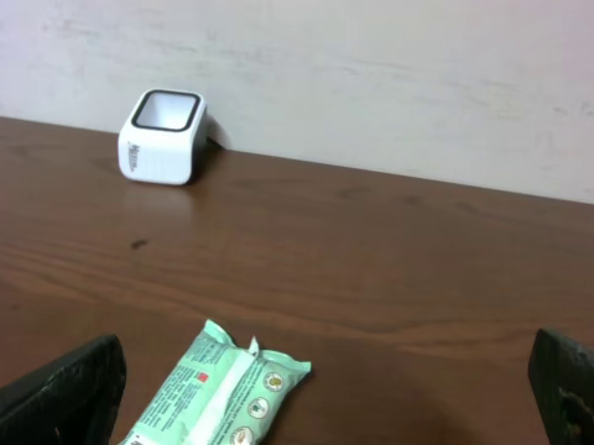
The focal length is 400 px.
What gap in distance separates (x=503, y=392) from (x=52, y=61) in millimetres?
692

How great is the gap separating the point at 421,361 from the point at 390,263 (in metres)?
0.124

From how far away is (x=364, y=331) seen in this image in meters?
0.324

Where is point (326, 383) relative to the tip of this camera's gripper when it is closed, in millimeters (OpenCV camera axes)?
(15, 78, 185)

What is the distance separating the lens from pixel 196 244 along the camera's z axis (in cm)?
40.8

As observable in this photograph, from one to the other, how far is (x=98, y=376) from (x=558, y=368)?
0.097 metres

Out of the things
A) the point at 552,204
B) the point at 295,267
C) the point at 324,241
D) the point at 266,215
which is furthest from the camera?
the point at 552,204

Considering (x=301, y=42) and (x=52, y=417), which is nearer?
(x=52, y=417)

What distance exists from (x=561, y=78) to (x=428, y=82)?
0.170m

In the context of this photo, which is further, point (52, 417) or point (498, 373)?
point (498, 373)

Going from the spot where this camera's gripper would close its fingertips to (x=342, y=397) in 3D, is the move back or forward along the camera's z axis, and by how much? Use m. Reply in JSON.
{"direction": "forward", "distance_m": 0.176}

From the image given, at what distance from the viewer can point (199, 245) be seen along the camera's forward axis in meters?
0.406

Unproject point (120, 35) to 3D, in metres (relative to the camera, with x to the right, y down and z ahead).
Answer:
(-0.242, -0.258, 0.563)

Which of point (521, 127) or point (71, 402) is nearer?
point (71, 402)

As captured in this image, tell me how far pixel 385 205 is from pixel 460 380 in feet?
0.868

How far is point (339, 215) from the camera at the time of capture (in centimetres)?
48.2

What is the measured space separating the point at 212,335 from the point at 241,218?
0.193m

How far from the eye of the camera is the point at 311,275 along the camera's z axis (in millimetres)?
381

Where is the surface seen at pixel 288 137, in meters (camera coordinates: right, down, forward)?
(-0.011, -0.126, 0.600)

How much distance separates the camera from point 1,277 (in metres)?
0.345

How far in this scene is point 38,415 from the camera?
2.78 inches

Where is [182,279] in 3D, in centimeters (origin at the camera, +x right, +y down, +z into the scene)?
(-10.0, 5.1, 36.0)

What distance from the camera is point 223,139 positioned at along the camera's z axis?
2.026 ft

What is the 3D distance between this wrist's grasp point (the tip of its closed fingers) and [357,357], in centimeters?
22.0

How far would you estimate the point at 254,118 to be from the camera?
59.3 centimetres

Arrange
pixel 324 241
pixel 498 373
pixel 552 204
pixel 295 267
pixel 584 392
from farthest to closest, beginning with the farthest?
pixel 552 204 > pixel 324 241 > pixel 295 267 > pixel 498 373 > pixel 584 392

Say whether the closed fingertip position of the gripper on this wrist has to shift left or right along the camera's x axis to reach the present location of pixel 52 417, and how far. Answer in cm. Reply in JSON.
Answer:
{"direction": "left", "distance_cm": 4.9}
